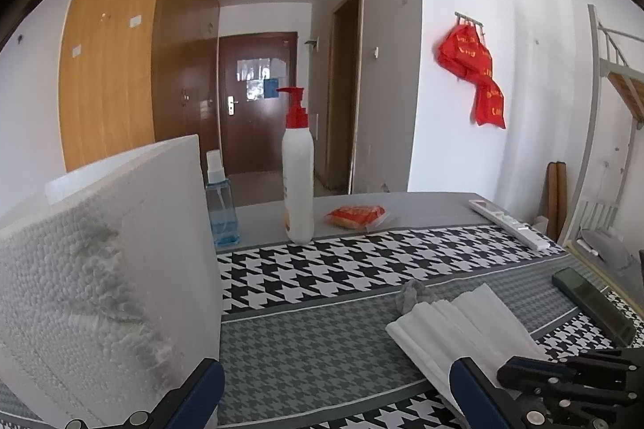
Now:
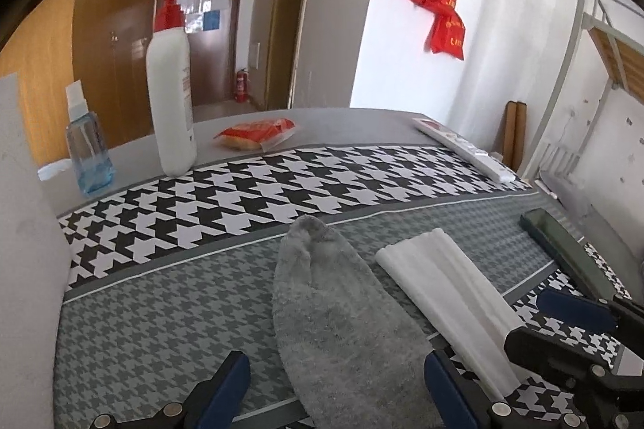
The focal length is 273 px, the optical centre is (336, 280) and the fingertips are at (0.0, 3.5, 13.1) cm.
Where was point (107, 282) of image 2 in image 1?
[265, 313]
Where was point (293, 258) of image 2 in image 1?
[412, 303]
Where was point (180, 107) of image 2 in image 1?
[309, 192]
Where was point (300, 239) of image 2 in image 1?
[413, 293]
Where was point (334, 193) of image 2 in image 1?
[422, 265]
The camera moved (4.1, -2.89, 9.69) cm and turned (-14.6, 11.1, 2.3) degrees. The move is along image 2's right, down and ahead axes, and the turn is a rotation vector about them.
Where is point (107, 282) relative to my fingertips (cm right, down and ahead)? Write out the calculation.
Match in image 1: (265, 313)
Lens distortion: too large to triangulate
Estimated depth ≈ 13.6 cm
Right of the camera ≈ -15.5 cm
Down from the camera ≈ 0.2 cm
From the fingertips = (right, down, depth) - fingertips = (-15.5, 0.2, 13.6) - (0.0, 3.5, 13.1) = (-15.5, -3.3, 0.5) cm
Would the fingertips close on that exact spot? no
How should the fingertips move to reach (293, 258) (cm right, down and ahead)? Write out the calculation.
Match in image 1: (412, 303)
Lens distortion: small
Corrected for the turn = (412, 303) rotated by (14.6, -11.1, -2.3) degrees = (357, 231)
Shift in x = 357 - 293 = 64 px
Pixels from centre = 357 - 336 = 21 px
Depth = (focal length × move right - pixels from centre × move ahead) / shift = (273 × 4.1 - 21 × 9.69) / 64 = (1119.3 - 203.49) / 64 = 915.81 / 64 = 14.3 cm
Right of the camera = (x - centre x) × depth / focal length = (293 - 336) × 14.3 / 273 = -2.3 cm
Down from the camera = (y - centre y) × depth / focal length = (258 - 280) × 14.3 / 273 = -1.2 cm
From the fingertips = (right, down, depth) - fingertips = (-2.3, -1.2, 14.3) - (0.0, 3.5, 13.1) = (-2.3, -4.7, 1.2) cm
Would the fingertips close on that exact spot? no
